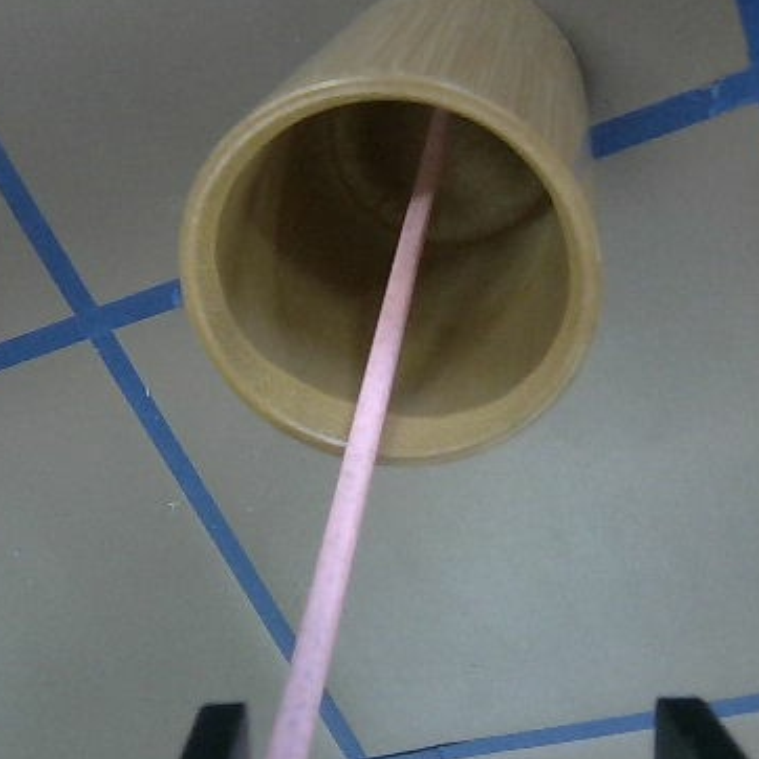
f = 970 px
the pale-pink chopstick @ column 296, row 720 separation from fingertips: 2.7 cm.
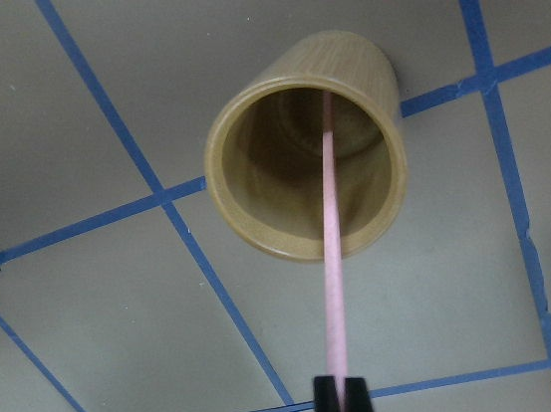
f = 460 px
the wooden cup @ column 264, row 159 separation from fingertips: 13.9 cm.
